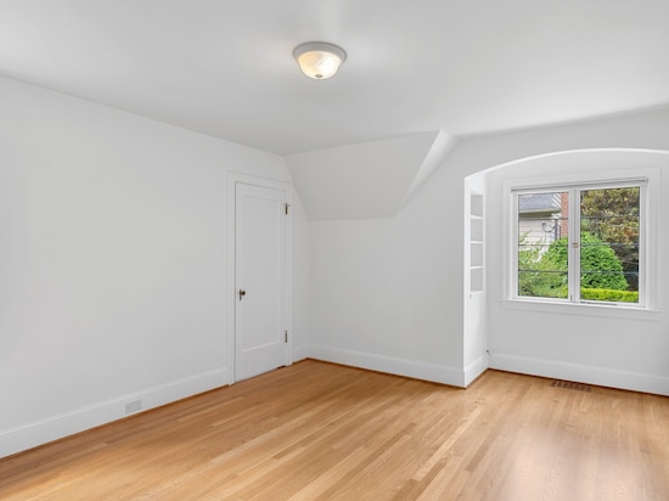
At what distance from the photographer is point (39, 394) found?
2.89 m

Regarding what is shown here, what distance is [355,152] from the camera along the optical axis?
14.5ft

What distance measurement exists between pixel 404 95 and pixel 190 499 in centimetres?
296

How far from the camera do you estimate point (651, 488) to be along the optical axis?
2382 millimetres

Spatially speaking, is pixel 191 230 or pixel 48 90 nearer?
pixel 48 90

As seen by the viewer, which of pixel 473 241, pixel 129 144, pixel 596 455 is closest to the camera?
pixel 596 455

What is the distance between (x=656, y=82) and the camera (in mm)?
2815

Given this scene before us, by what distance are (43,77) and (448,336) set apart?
4.04 m

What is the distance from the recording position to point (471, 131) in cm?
396

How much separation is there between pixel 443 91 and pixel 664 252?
281 cm

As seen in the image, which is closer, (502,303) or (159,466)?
(159,466)

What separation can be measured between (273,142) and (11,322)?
2.76 m

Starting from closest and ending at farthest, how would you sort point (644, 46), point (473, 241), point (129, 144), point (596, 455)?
point (644, 46) → point (596, 455) → point (129, 144) → point (473, 241)

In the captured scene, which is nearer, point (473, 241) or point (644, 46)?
point (644, 46)

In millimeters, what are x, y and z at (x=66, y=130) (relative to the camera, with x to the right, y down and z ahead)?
(-1982, -882, 3081)

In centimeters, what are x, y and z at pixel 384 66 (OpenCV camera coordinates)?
(31, -113, 259)

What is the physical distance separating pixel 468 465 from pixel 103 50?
11.1 ft

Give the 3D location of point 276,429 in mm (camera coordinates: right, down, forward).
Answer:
(-453, 1410, 3185)

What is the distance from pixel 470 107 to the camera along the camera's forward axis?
3311mm

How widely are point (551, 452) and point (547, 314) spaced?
2.05m

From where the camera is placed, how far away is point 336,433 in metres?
3.12

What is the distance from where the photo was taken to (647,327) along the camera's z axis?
13.2 ft

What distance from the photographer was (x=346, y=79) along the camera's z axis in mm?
2783
